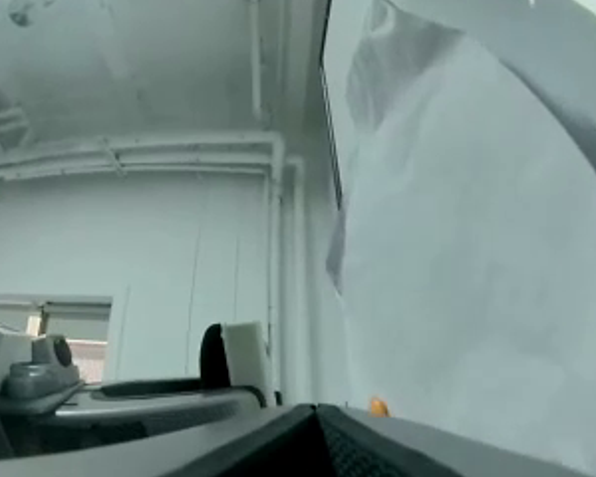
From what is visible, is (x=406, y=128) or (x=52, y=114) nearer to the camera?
(x=406, y=128)

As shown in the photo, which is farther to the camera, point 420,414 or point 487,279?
point 420,414

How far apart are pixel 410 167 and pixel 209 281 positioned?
79.82 inches

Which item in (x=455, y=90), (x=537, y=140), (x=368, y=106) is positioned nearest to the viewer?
(x=537, y=140)

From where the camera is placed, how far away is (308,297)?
1930mm

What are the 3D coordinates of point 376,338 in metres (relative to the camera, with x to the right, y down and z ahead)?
(0.059, 0.076, 0.215)

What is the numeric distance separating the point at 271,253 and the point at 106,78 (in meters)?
2.142

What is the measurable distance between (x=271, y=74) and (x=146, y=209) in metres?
1.445

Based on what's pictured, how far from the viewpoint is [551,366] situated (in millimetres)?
57

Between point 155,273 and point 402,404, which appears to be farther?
point 155,273

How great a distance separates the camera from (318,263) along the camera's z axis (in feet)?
6.737

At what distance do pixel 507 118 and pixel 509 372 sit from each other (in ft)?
0.240

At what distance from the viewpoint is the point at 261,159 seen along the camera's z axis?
2243 millimetres

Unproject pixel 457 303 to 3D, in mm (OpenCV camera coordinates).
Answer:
(59, 24, 101)

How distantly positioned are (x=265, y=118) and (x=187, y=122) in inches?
33.90

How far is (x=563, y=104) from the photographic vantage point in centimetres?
6.2

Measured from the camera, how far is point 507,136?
6.9 cm

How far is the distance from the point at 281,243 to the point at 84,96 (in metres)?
2.327

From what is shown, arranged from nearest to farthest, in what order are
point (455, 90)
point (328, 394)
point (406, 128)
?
point (455, 90) → point (406, 128) → point (328, 394)

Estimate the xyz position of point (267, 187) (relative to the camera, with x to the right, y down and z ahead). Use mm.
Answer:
(-241, -397, 2336)

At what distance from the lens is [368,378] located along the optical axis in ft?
0.787

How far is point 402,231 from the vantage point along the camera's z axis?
0.480ft

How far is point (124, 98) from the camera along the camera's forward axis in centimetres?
245.6
